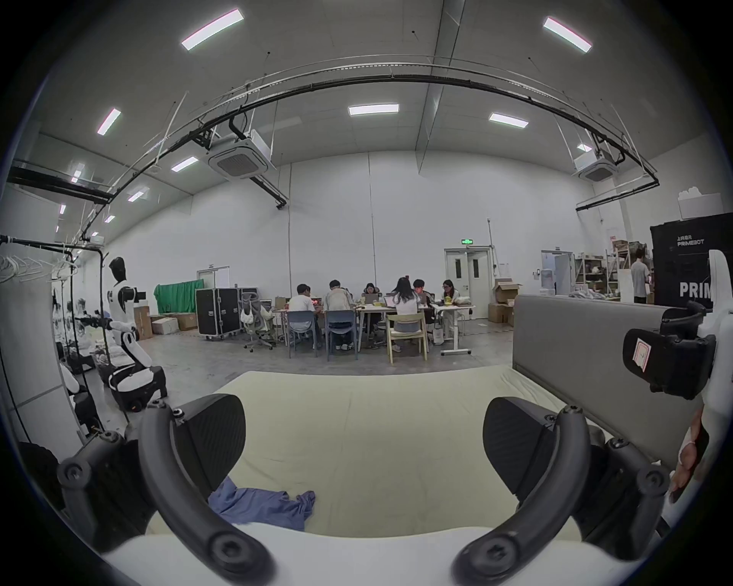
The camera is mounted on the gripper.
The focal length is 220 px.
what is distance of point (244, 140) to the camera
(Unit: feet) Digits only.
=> 7.7
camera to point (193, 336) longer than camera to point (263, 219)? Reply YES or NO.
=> NO
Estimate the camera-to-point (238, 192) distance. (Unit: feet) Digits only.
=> 20.9
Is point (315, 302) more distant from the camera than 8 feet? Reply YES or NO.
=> YES
